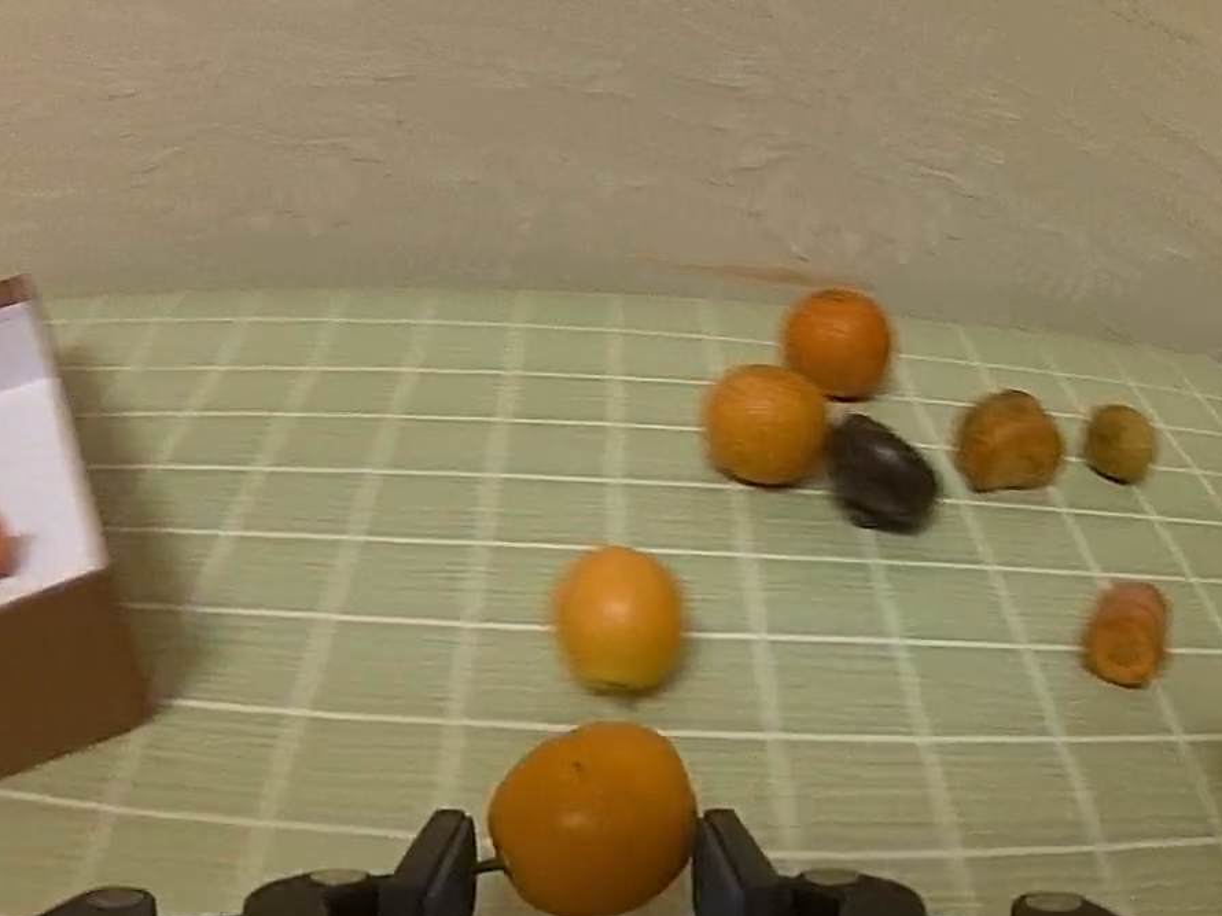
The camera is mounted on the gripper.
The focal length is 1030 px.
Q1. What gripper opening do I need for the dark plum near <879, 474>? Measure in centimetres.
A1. About 3.9 cm.

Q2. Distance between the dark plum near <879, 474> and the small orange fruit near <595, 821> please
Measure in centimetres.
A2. About 18.1 cm.

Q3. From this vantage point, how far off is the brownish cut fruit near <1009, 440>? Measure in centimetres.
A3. About 31.1 cm.

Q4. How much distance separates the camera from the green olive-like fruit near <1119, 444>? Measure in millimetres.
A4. About 327 mm.

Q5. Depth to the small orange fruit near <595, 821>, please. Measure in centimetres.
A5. About 14.3 cm.

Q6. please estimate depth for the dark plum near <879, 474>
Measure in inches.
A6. About 11.4 in.

